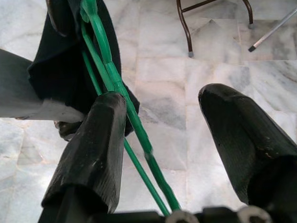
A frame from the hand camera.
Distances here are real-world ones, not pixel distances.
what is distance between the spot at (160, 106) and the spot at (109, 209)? Roughly 0.832 m.
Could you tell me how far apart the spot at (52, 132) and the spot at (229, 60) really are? About 0.934 m apart.
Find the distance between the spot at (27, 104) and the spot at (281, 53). Around 1.247 m, point to point.
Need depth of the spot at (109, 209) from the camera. The spot at (109, 209) sits about 0.073 m away.
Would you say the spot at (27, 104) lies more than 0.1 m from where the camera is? yes
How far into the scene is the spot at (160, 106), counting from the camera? About 0.899 m from the camera.
